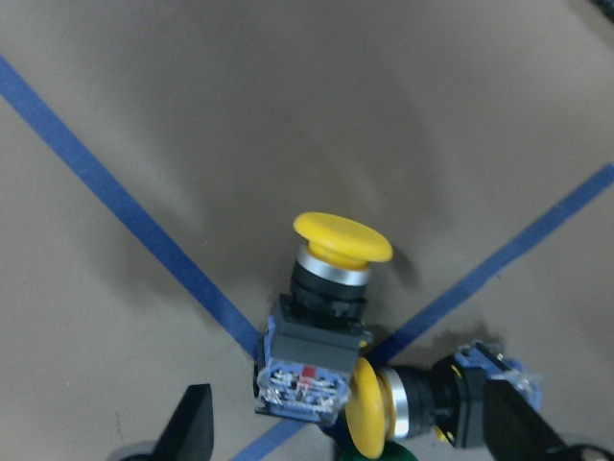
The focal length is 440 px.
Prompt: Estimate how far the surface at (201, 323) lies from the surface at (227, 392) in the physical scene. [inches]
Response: about 1.4 in

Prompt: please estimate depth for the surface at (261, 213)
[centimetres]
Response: about 18.6 cm

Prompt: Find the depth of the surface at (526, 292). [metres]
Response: about 0.211 m

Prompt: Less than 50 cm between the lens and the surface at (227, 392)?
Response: yes

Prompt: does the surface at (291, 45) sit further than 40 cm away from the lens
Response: no

